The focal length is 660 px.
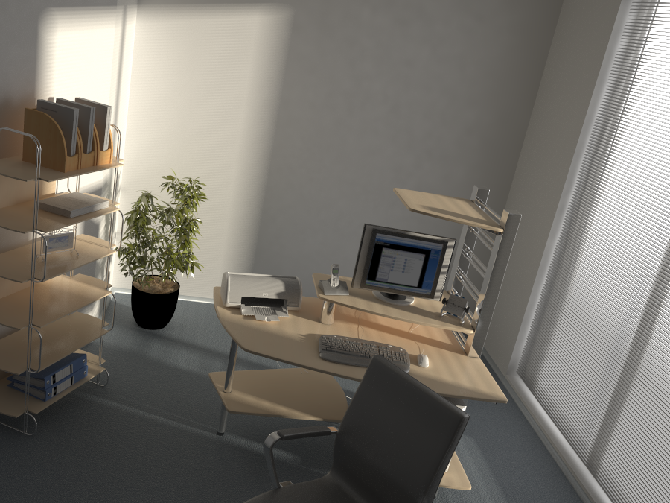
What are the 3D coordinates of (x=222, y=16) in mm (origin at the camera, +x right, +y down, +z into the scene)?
(-783, -1630, 4573)

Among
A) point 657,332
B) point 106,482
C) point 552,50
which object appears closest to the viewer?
point 106,482

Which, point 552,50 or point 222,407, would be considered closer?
point 222,407

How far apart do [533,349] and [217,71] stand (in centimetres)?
302

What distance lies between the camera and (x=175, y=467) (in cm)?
344

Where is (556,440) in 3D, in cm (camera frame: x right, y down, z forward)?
(143, 122, 426)

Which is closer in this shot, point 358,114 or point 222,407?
point 222,407

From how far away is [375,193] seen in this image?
17.0ft

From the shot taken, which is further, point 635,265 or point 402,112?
point 402,112

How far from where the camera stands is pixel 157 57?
15.1ft

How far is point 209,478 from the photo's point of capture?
134 inches

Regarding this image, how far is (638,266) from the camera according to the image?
3747 millimetres

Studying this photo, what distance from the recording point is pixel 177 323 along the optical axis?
16.0 feet

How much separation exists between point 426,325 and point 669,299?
4.18 feet

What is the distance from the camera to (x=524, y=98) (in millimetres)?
5068

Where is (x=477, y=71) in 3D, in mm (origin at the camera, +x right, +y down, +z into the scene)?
(1076, -1354, 4944)

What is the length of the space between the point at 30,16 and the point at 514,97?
3.41 meters

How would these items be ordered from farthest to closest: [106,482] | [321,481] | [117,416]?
1. [117,416]
2. [106,482]
3. [321,481]

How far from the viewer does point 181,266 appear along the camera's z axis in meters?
4.50

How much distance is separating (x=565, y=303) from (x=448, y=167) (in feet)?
4.68

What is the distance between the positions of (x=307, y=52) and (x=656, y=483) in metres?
3.48

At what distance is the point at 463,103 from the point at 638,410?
2549 millimetres

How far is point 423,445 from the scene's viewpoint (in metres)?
2.50
